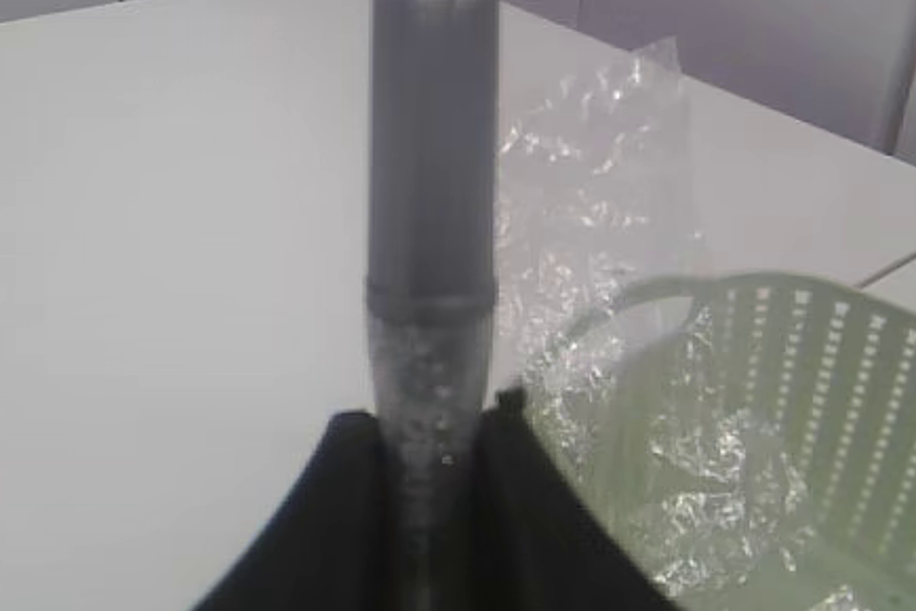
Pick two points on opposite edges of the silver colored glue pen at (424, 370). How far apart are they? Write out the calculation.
Physical size: about 1.2 cm
Opposite edges: (371, 370), (487, 371)
Apparent size = sqrt((487 - 371)^2 + (371 - 370)^2) = 116 px
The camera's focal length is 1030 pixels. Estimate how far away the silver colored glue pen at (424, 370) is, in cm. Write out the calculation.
Distance = focal length * physical size / apparent size = 1030 * 1.2 / 116 = 10.7 cm
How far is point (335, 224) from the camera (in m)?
0.546
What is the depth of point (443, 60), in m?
0.096
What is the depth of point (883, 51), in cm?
66.7
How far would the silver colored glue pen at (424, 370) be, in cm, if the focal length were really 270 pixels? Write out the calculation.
Distance = focal length * physical size / apparent size = 270 * 1.2 / 116 = 2.8 cm
